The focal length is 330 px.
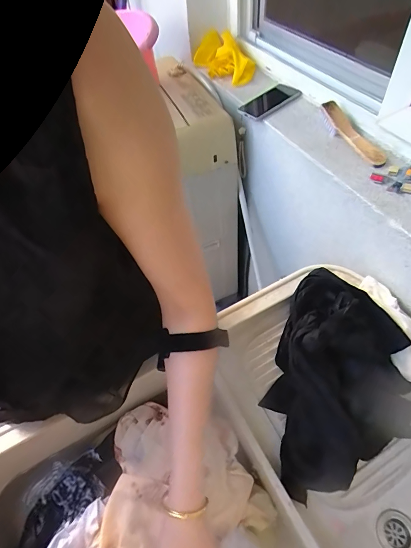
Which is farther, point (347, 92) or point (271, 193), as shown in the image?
point (271, 193)

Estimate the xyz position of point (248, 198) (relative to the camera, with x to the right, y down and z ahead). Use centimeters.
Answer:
(13.4, -23.2, 102.2)

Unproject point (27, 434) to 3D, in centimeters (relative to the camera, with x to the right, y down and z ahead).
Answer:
(-29.8, 26.9, 55.7)

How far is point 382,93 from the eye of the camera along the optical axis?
2.426ft

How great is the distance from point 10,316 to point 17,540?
53.8cm

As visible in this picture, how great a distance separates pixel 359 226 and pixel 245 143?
432 millimetres

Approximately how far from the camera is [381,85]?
28.23 inches

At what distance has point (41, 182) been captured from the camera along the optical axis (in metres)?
0.186

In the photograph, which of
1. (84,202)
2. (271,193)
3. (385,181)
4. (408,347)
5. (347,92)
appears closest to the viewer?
(84,202)

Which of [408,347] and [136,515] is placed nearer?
[136,515]

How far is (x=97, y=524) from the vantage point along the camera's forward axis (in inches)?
21.42

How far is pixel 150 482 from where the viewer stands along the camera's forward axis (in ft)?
1.693

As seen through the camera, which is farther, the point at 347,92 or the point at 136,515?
the point at 347,92

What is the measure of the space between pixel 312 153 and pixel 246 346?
430 millimetres

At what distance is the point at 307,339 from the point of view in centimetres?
52.4

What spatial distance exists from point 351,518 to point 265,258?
0.694 meters

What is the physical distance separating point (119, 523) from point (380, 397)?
1.554 feet

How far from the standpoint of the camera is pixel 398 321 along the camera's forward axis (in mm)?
583

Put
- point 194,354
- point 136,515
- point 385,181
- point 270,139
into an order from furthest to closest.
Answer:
point 270,139 > point 385,181 > point 136,515 > point 194,354

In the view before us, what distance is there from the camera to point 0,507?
1.869ft

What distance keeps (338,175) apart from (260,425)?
49.9cm

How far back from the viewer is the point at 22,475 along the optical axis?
60.1 centimetres

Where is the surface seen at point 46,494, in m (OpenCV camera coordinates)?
(-0.280, 0.387, 0.583)
